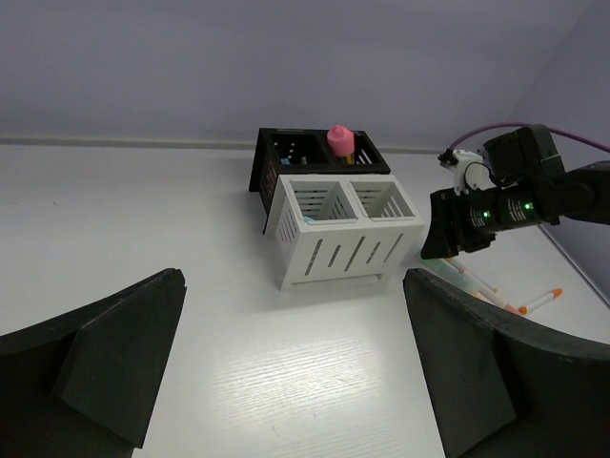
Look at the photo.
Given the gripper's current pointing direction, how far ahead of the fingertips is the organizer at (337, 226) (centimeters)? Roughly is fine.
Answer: 22
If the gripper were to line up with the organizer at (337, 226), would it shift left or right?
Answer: right
